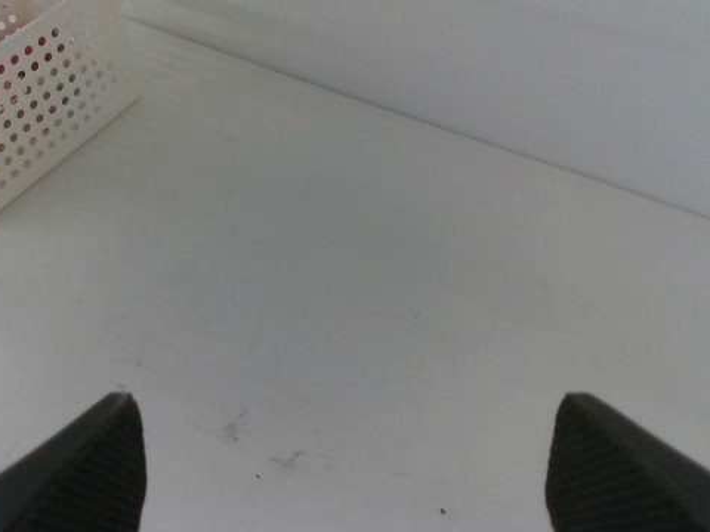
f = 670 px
Prompt: Is it the spot at [34, 334] or the spot at [308, 183] that's farther from the camera?
Response: The spot at [308, 183]

Prompt: If you measured from the camera, how much farther would the spot at [471, 306] be than the spot at [306, 454]?
Response: 8.4 centimetres

Prompt: the depth at the spot at [332, 460]?
Response: 46.9 centimetres

Prompt: camera to the spot at [274, 257] distance pls
Response: 57.6 centimetres

Prompt: How much distance separates the camera from the spot at [447, 415]?
Response: 49.2 centimetres

